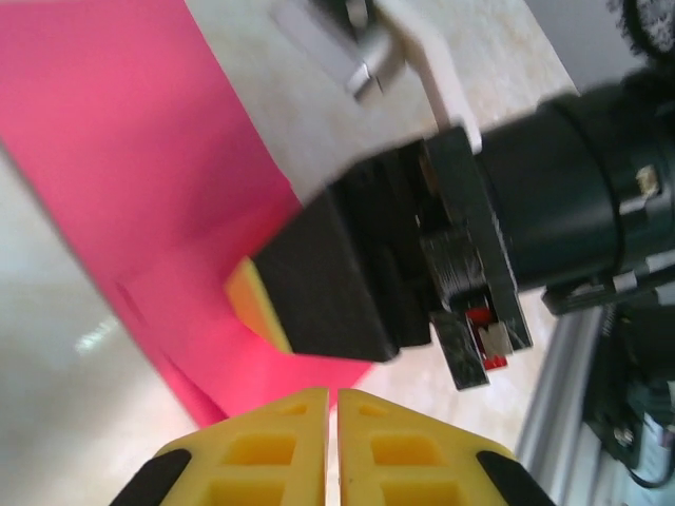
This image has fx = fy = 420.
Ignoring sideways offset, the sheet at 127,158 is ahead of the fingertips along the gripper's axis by 9.0 centimeters.
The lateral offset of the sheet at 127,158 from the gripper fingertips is 8.0 centimeters to the left.
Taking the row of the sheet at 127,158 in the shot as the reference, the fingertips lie below it.
